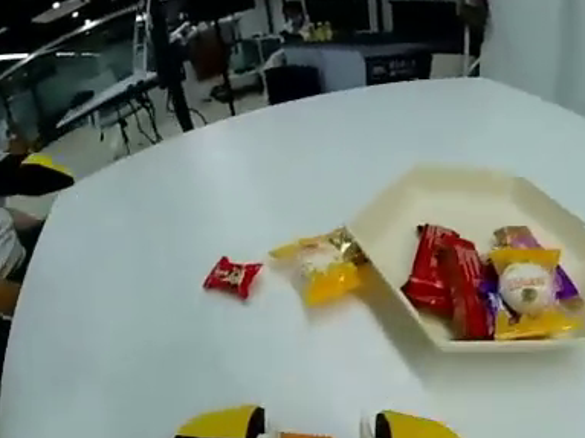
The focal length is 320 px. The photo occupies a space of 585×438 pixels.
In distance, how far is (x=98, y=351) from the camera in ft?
0.681

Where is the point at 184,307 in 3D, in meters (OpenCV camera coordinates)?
(-0.086, 0.067, 0.236)

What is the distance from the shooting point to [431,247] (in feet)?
0.718

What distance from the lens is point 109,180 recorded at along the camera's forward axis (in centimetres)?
50.5

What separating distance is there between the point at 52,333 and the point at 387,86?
0.817 m

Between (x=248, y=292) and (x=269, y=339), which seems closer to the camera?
(x=269, y=339)

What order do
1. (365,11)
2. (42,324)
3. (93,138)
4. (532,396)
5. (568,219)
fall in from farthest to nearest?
(93,138), (365,11), (42,324), (568,219), (532,396)

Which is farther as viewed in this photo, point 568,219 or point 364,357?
point 568,219

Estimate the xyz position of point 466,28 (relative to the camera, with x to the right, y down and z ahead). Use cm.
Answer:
(127.9, -154.2, 191.5)

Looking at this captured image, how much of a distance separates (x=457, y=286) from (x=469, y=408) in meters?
0.076

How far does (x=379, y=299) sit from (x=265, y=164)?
10.57 inches

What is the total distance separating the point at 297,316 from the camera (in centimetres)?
21.3

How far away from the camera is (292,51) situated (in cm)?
259.9

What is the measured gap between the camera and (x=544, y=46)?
4.877ft

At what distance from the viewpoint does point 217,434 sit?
3.01 inches

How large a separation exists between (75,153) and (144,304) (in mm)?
4132

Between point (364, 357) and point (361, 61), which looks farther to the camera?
point (361, 61)

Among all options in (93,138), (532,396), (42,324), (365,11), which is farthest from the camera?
(93,138)

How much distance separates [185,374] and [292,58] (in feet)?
9.587

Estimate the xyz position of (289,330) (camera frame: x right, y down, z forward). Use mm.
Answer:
(-2, 74, 205)

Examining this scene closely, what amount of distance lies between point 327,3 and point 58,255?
113.82 inches

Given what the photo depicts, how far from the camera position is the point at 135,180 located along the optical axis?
0.473 m

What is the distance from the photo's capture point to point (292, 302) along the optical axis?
22.4 centimetres
